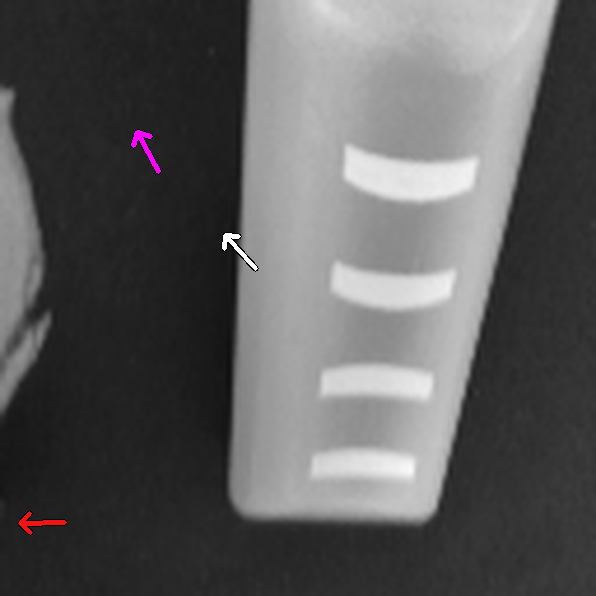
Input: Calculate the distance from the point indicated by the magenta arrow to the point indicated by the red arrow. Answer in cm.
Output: roughly 8.5cm
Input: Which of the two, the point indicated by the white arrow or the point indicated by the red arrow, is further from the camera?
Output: The farther one is the point indicated by the red arrow.
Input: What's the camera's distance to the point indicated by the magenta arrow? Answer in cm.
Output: Its depth is about 11.4cm.
